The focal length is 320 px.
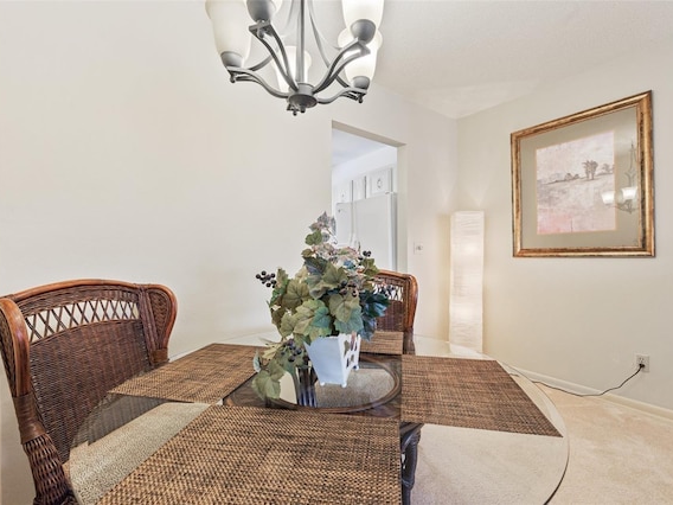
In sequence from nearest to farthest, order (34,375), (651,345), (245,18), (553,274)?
(34,375) < (245,18) < (651,345) < (553,274)

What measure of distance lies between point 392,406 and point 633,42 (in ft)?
9.15

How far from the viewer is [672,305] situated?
1993 millimetres

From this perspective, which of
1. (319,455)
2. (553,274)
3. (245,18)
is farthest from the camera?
(553,274)

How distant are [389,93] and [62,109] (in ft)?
7.24

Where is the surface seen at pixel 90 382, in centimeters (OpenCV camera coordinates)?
(-76, 40, 103)

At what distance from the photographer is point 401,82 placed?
2.58m

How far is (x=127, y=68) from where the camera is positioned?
1.55 meters

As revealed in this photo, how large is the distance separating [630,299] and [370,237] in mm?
2015

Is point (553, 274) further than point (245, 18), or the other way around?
point (553, 274)

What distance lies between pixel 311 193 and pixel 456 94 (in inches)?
64.6

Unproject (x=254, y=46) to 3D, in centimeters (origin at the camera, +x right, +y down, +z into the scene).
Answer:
(-49, -124, 197)

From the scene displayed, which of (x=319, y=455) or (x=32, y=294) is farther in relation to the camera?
(x=32, y=294)

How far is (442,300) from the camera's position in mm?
3060

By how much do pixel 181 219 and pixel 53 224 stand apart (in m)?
0.49

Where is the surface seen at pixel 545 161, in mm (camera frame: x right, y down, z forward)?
(1716, -742, 2598)

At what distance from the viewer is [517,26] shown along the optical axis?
1914mm

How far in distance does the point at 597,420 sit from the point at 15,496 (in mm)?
2963

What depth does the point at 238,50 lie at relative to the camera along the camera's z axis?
44.1 inches

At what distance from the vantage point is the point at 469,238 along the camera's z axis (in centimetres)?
288

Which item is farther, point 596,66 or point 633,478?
point 596,66

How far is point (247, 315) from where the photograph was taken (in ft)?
6.36

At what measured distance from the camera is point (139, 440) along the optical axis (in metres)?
0.71
